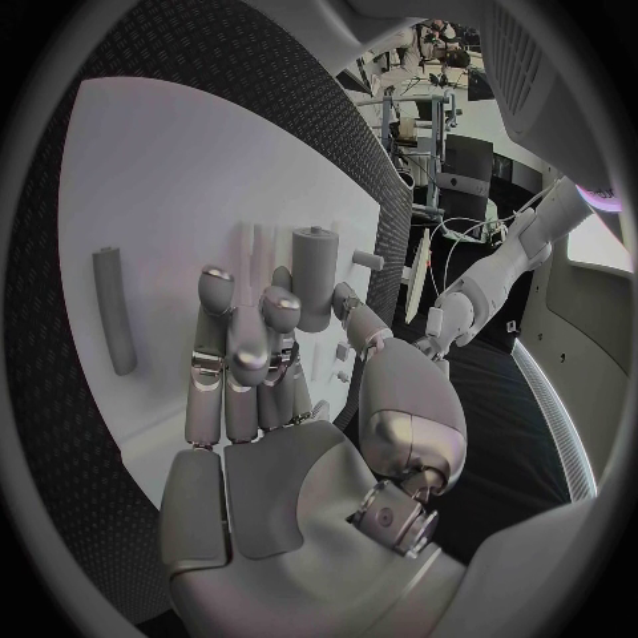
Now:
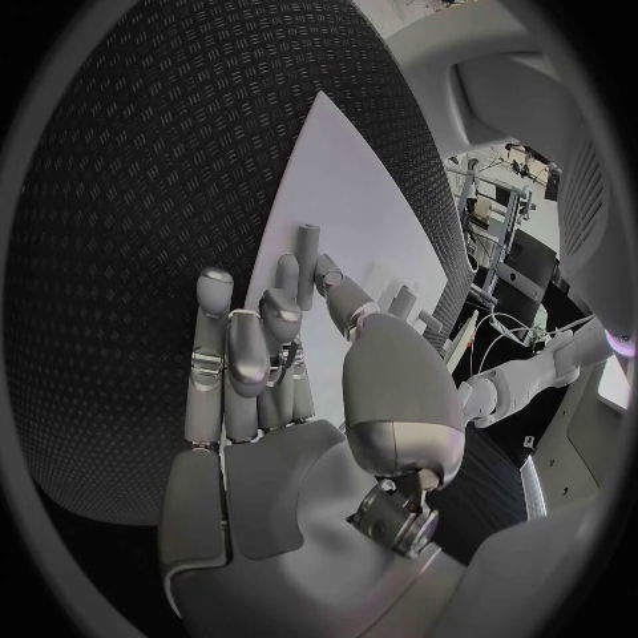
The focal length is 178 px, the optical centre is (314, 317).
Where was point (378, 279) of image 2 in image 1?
[264, 244]
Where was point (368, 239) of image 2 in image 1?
[220, 199]
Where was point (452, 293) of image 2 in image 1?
[394, 222]
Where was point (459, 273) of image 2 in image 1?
[396, 199]
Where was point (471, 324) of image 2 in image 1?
[425, 244]
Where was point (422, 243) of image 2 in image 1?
[324, 172]
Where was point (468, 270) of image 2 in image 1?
[406, 192]
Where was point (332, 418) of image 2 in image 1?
hidden
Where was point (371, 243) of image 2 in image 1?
[228, 202]
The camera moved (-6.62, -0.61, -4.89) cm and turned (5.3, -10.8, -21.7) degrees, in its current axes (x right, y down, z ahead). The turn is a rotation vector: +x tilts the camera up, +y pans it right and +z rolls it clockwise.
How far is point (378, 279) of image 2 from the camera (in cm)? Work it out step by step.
In image 1: (264, 244)
Lens distortion: too large to triangulate
Estimated depth ≈ 18.5 cm
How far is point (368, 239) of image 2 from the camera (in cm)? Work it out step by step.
In image 1: (220, 199)
Lens distortion: too large to triangulate
Estimated depth ≈ 15.4 cm
